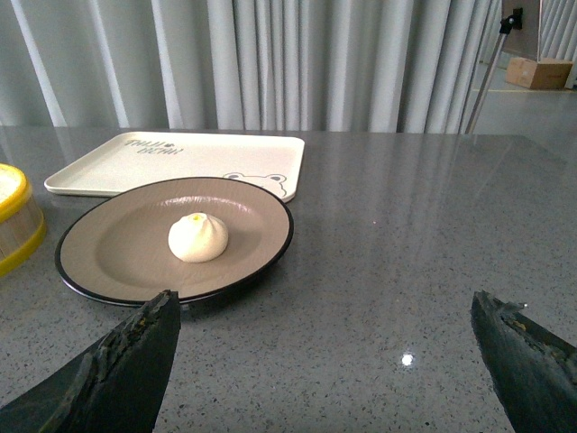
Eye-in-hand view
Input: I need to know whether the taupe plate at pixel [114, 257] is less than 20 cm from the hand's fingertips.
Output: no
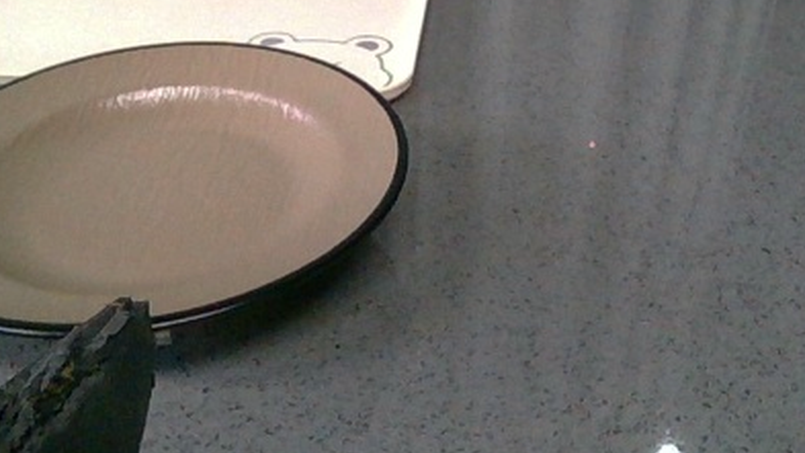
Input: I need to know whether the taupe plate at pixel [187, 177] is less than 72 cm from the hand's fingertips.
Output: yes
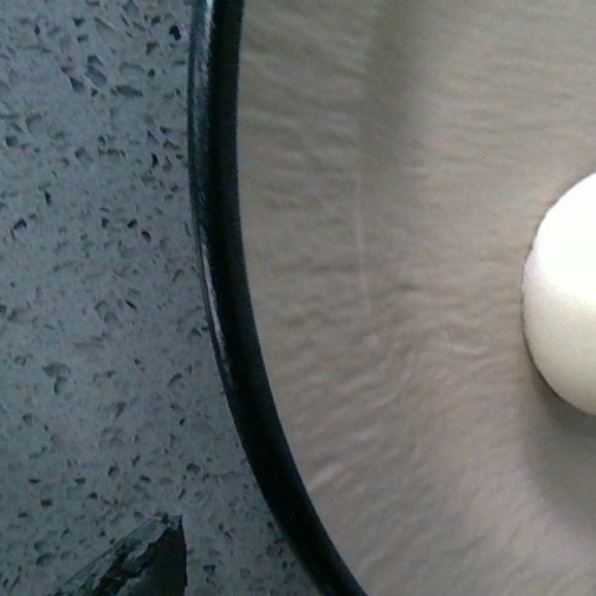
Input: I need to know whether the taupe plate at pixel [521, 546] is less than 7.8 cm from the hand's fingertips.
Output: yes
